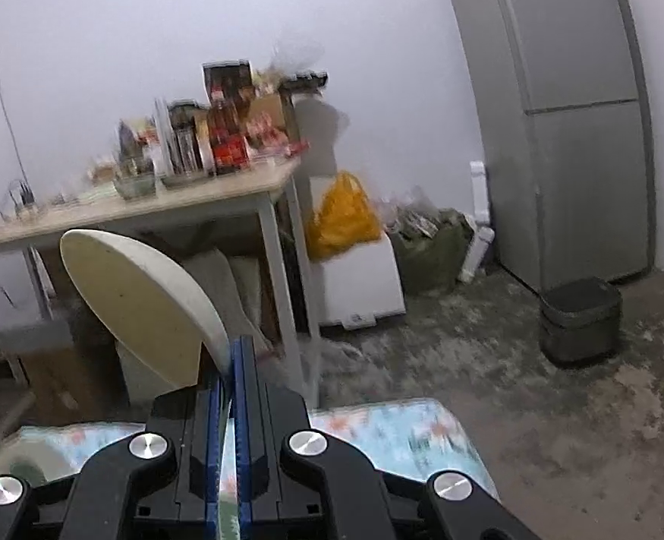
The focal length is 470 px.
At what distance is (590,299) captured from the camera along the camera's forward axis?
132.1cm

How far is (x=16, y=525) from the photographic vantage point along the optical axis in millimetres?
50

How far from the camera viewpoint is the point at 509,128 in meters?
1.782

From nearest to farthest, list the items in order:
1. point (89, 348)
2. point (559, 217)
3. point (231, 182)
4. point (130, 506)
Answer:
point (130, 506) < point (231, 182) < point (89, 348) < point (559, 217)

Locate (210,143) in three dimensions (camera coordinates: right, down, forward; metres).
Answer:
(-0.376, -0.402, 1.406)

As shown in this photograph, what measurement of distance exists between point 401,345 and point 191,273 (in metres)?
0.802

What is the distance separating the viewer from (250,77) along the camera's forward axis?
180.4 cm

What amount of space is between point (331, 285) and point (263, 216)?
2.791 feet

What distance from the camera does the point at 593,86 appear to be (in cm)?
153.1

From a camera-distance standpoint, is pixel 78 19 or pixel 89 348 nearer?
pixel 89 348

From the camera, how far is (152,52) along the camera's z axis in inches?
79.86

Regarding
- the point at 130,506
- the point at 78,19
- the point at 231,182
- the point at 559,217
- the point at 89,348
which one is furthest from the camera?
the point at 78,19

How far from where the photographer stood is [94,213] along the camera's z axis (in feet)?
3.561

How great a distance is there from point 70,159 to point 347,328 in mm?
1700

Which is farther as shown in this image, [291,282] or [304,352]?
[291,282]

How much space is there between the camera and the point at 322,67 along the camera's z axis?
6.797ft

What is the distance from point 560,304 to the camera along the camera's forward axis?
1.347 meters

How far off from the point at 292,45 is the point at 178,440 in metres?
2.016

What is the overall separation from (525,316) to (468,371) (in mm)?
439

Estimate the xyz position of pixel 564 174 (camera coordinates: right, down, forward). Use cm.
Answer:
(92.2, -34.3, 163.4)

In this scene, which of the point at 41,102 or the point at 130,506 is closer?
the point at 130,506

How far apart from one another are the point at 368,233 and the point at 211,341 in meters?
1.870

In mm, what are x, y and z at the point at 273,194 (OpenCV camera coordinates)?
(-125, -163, 1001)
